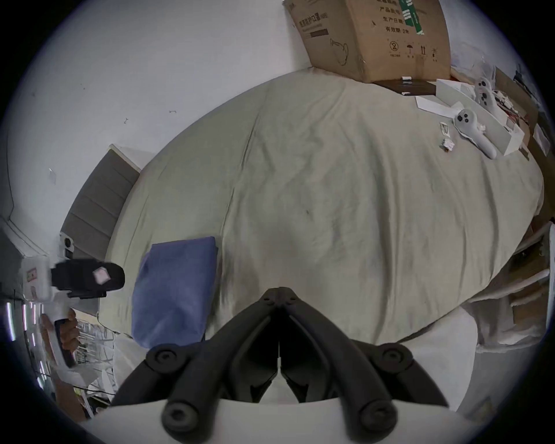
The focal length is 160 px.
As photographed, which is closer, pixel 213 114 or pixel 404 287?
pixel 404 287

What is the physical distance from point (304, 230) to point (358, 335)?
137 millimetres

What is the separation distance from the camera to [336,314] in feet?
0.468

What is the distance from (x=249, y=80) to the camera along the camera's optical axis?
2.422 ft

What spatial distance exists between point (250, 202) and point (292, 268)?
0.131m

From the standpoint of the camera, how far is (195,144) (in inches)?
21.92

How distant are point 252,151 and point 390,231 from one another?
30.6cm

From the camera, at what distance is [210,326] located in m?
0.187

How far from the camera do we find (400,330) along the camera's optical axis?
107 millimetres

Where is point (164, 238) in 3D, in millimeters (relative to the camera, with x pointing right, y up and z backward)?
(-266, -39, -326)

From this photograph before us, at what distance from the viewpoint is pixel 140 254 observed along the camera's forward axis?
354mm

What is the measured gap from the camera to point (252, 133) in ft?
1.292

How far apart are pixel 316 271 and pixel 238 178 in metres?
0.228

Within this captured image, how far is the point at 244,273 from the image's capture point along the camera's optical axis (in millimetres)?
205

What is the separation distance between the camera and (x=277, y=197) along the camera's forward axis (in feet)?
0.804

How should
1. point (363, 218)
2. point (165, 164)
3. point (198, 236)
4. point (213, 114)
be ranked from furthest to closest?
point (213, 114), point (165, 164), point (198, 236), point (363, 218)

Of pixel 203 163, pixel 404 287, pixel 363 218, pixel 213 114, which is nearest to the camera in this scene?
pixel 404 287

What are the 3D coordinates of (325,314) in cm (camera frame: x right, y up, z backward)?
(4.9, -9.5, -14.7)

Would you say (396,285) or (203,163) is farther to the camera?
(203,163)

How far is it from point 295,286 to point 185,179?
42.9 centimetres

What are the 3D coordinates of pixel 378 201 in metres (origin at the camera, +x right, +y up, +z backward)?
(0.126, 0.026, -0.180)

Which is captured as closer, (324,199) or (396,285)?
(396,285)

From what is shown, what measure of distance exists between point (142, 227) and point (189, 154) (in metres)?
0.316
